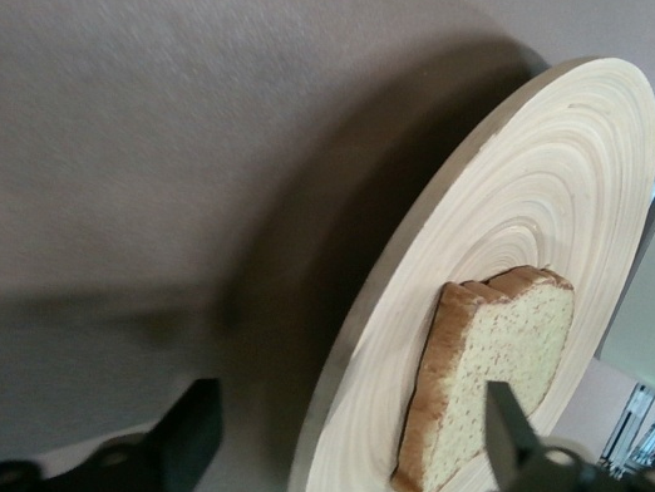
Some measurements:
What distance lies between the plate at [547, 185] and the tips of the gripper?
Options: 149 millimetres | 74 millimetres | 37 millimetres
Answer: 149 millimetres
